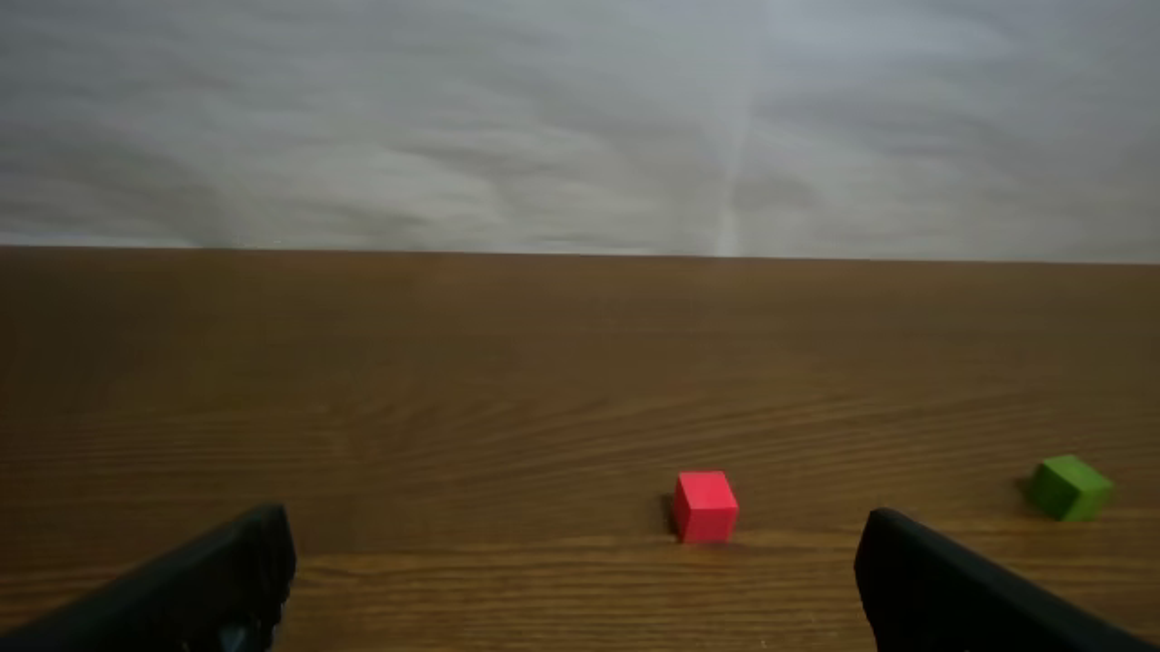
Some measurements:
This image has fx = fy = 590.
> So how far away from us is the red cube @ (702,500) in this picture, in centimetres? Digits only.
30.8
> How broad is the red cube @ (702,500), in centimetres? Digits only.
3.3
